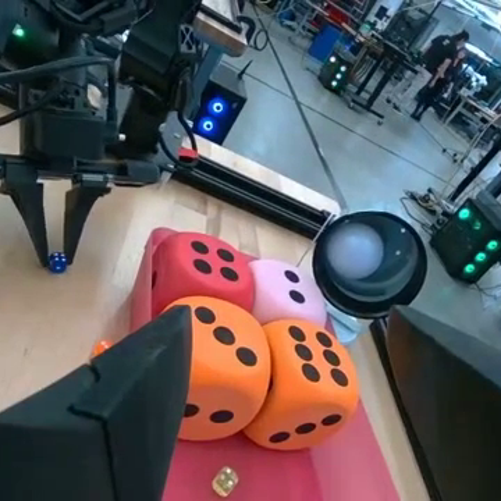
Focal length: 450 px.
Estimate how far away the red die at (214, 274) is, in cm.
39.0
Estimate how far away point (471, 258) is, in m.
3.257
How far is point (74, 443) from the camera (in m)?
0.051
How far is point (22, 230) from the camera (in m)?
0.426
